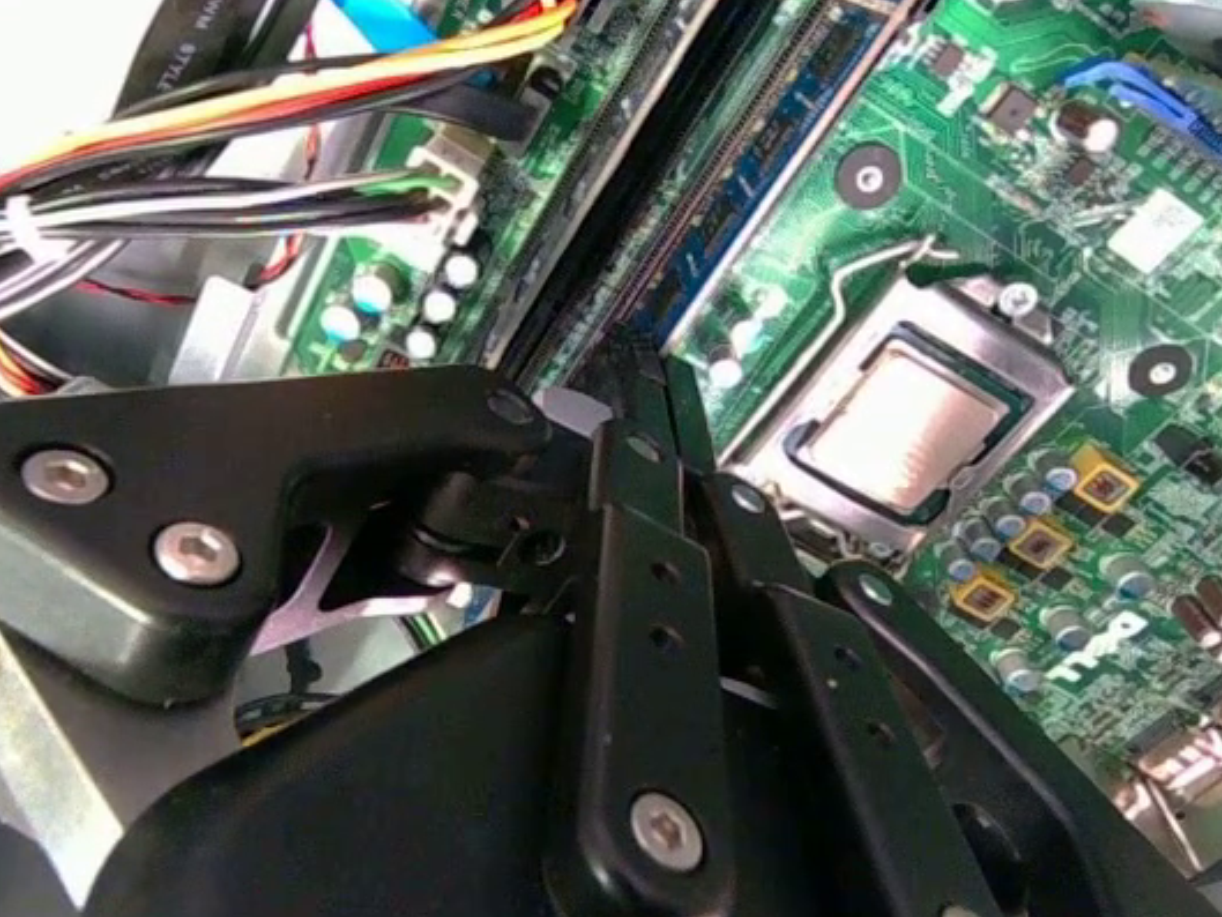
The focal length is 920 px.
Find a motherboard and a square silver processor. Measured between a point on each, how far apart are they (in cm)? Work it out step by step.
Motherboard: at (962, 220), depth ≈ 17.0 cm
Square silver processor: at (881, 428), depth ≈ 18.8 cm
Offset in the image plane ≈ 4.0 cm
Depth offset = 18.8 − 17.0 = 1.8 cm
Straight-line distance = √(offset in the image plane² + depth offset²) = √(4.0² + 1.8²) = 4.4 cm
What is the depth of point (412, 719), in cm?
7.3
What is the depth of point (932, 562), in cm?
21.1
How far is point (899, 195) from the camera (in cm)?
16.9
